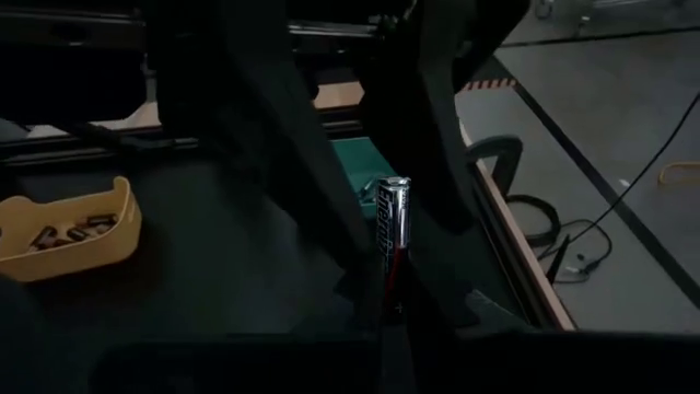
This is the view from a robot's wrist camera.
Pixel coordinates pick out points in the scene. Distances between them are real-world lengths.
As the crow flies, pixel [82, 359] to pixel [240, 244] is nineteen centimetres.
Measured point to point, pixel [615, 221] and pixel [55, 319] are one hundred eighty centimetres apart.
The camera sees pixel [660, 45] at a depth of two hundred fifty-five centimetres.
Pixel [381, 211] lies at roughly ten centimetres from the camera.
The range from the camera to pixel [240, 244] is forty-five centimetres.
